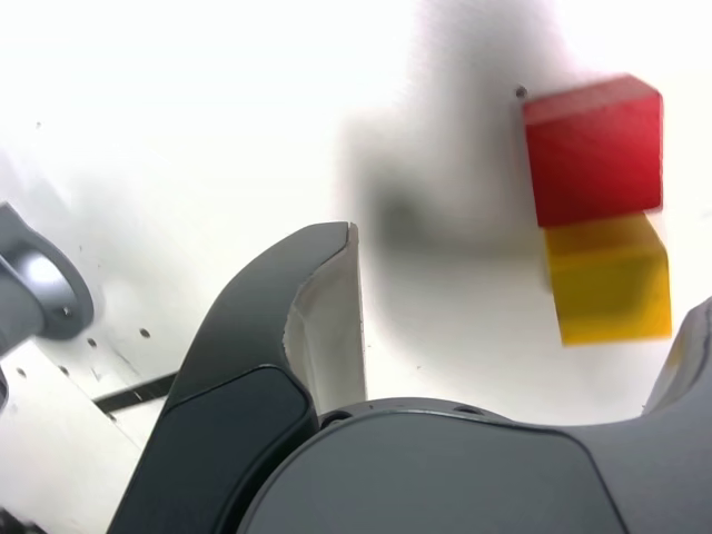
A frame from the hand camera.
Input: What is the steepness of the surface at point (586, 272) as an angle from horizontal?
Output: 2°
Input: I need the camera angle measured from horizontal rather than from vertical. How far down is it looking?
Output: 55°
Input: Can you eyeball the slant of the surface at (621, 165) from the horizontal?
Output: 2°
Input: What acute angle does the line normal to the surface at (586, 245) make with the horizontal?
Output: 21°
